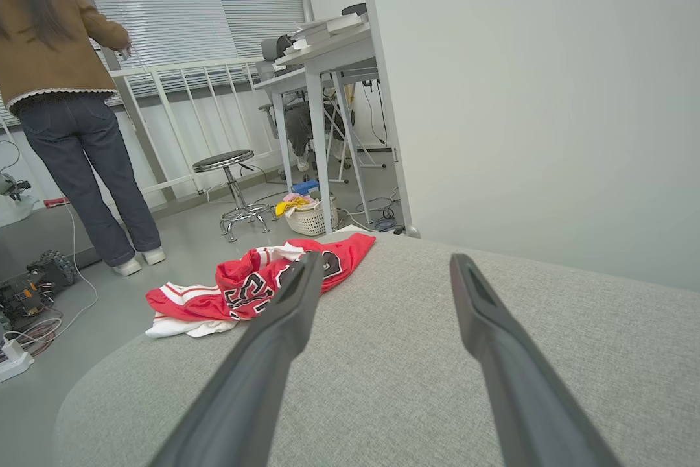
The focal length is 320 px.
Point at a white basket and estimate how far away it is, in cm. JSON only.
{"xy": [305, 221], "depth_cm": 158.0}
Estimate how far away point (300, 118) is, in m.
2.547
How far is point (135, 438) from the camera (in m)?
0.285
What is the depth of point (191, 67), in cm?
260.3
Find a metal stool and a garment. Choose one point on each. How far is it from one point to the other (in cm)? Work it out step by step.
Metal stool: at (247, 211), depth ~ 193.9 cm
Garment: at (69, 120), depth ~ 129.7 cm
Offset across the image ~ 63.0 cm
Depth offset = 193.9 - 129.7 = 64.2 cm
Total distance = sqrt(offset across the image**2 + depth offset**2) = sqrt(63.0**2 + 64.2**2) = 89.9 cm
